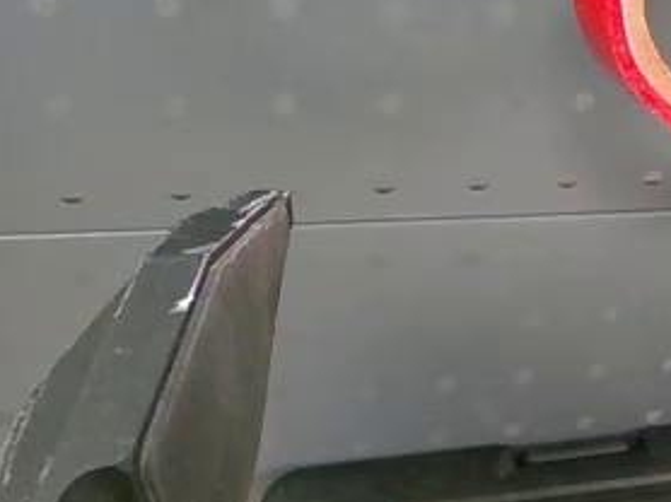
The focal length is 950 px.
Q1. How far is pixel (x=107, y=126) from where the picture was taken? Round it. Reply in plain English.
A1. I'd estimate 23 centimetres.

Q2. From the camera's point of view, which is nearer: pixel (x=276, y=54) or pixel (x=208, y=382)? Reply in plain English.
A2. Should be pixel (x=208, y=382).

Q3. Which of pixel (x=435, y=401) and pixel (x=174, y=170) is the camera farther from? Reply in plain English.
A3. Pixel (x=435, y=401), by depth.

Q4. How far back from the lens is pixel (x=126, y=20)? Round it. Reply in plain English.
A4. Around 21 centimetres.

